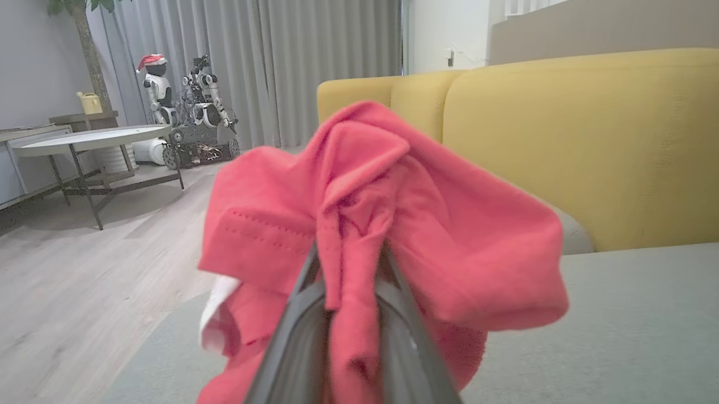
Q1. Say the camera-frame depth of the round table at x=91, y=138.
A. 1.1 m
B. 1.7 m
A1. B.

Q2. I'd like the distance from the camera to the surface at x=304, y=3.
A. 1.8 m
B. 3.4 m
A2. B.

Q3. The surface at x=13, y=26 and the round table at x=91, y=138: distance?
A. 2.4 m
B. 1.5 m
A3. B.

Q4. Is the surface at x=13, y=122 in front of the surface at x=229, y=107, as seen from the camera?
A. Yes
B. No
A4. A.

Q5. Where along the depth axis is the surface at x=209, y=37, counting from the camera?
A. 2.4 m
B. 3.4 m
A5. B.

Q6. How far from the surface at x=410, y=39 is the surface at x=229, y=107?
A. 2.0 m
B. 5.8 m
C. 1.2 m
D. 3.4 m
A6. A.

